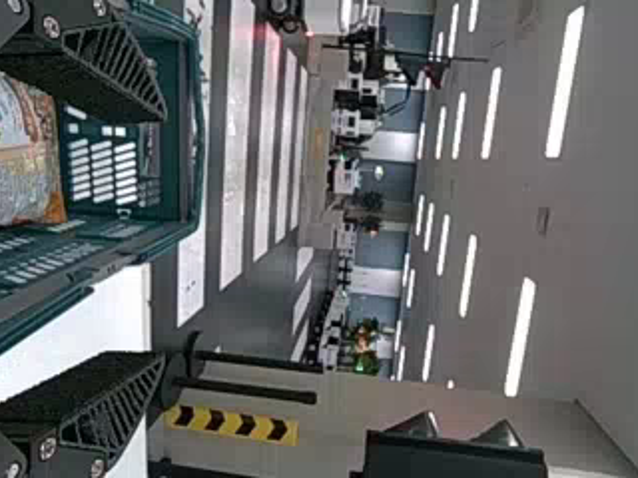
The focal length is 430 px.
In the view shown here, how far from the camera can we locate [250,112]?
3618 mm

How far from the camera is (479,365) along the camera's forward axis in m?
5.423

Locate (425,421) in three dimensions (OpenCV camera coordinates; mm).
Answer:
(478, 819, 1931)

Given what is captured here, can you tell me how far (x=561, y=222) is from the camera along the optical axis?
360.5 cm

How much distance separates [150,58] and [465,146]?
7890 millimetres

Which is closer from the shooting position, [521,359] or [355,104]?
[521,359]

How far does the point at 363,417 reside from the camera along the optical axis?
269.4 centimetres

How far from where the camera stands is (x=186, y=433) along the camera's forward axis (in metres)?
2.592

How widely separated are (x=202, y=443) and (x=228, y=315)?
1209 mm

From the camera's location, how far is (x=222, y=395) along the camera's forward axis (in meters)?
2.752

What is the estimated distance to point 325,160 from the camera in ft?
25.053

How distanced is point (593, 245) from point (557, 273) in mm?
573

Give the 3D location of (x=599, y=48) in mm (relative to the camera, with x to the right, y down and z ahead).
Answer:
(2149, -1464, 3260)

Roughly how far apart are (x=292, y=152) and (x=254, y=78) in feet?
6.502

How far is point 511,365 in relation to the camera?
4.281 m

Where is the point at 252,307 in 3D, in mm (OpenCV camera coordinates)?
(-681, 703, 4431)

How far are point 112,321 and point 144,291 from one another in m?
1.714

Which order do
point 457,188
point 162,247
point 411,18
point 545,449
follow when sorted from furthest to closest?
point 411,18, point 457,188, point 545,449, point 162,247

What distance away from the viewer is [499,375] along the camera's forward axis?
4.690 metres

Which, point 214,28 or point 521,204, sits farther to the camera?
point 521,204

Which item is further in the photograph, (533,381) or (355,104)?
(355,104)

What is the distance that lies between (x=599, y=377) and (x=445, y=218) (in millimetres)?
6033

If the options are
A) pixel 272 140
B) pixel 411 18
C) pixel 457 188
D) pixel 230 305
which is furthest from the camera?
pixel 411 18
